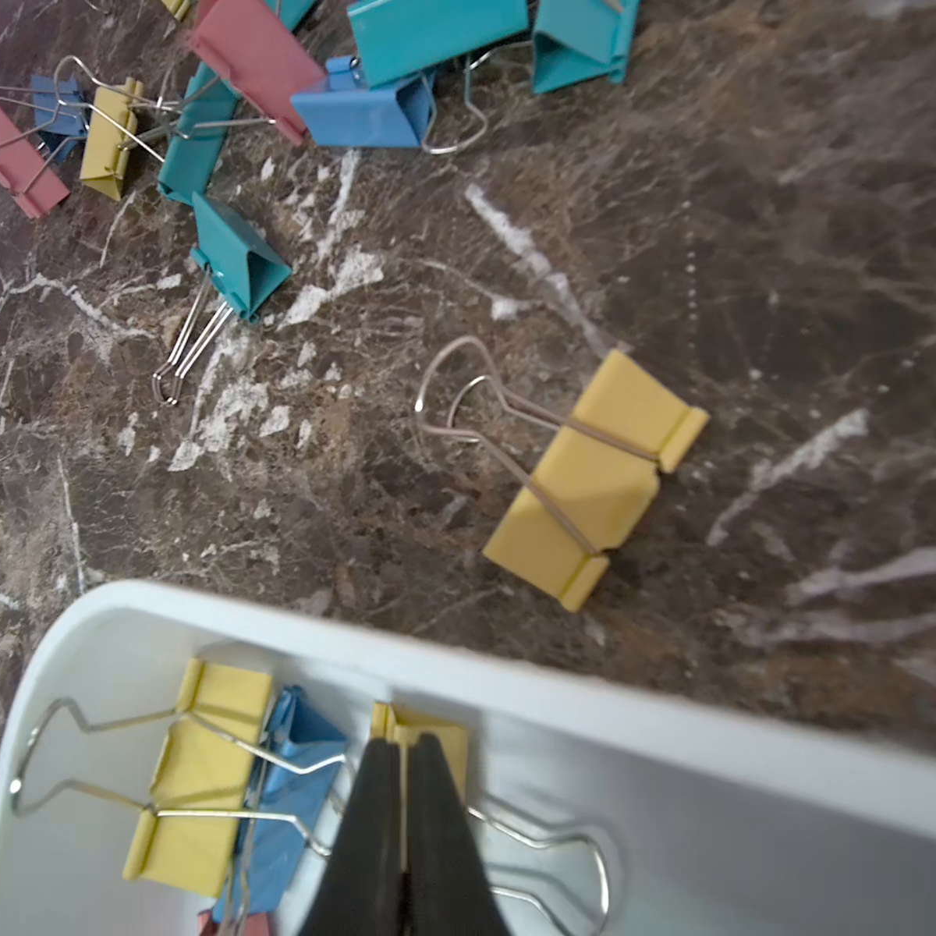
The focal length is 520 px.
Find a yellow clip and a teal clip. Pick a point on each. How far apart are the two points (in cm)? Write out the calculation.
Yellow clip: at (106, 161), depth ≈ 26.5 cm
Teal clip: at (579, 33), depth ≈ 13.7 cm
Offset in the image plane ≈ 19.8 cm
Depth offset = 26.5 - 13.7 = 12.8 cm
Total distance = sqrt(offset in the image plane^2 + depth offset^2) = sqrt(19.8^2 + 12.8^2) = 23.6 cm
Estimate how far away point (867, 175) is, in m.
0.111
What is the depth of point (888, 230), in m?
0.107
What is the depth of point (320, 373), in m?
0.186
